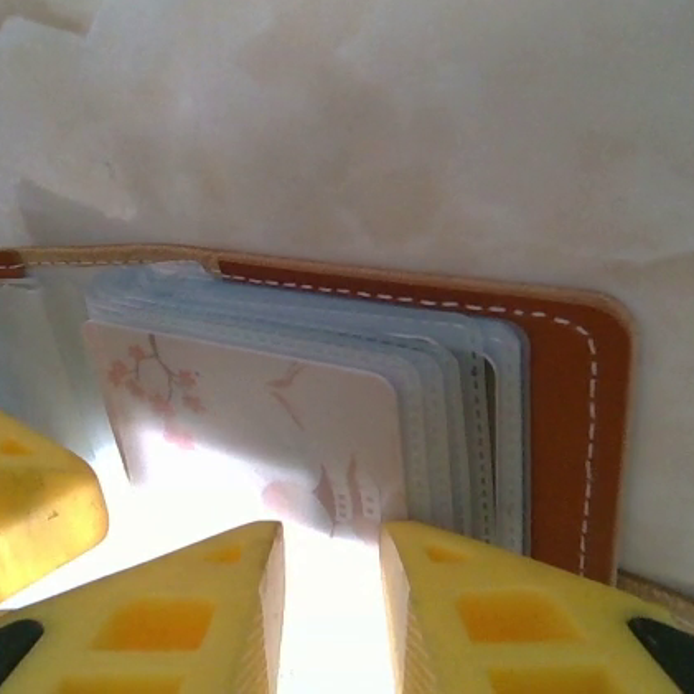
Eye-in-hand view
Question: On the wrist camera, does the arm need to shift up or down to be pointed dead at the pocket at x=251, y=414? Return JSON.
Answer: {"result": "up"}

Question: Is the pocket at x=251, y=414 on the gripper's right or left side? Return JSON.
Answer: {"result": "left"}

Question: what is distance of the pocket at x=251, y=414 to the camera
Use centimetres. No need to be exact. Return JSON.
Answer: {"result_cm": 9}

